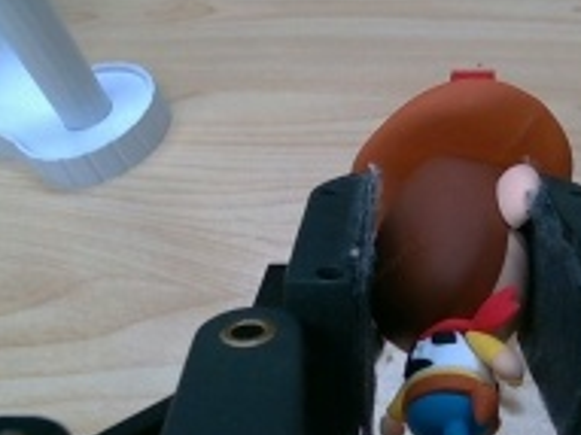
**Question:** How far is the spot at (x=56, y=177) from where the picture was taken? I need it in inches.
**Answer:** ~10.6in.

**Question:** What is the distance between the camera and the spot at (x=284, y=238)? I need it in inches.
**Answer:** ~8.9in.

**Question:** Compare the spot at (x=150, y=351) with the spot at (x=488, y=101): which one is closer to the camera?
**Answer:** The spot at (x=488, y=101).

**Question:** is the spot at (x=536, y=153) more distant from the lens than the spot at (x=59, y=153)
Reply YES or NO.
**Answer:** NO.

